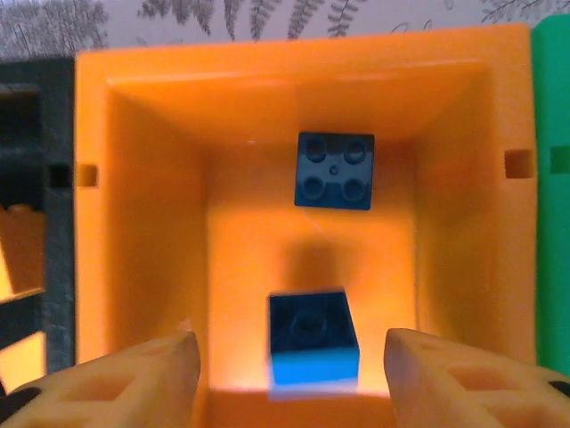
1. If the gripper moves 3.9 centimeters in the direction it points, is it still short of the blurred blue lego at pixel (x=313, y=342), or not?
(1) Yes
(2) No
(2) No
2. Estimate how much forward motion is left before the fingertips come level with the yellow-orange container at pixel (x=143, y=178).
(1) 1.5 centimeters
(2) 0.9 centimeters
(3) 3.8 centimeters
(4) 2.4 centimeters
(3) 3.8 centimeters
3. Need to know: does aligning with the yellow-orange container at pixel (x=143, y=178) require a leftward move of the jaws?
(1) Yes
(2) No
(1) Yes
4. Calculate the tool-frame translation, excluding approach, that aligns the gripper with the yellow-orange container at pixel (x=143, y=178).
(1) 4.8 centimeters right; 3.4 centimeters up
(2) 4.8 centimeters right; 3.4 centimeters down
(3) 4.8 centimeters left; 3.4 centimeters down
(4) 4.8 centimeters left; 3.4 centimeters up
(4) 4.8 centimeters left; 3.4 centimeters up
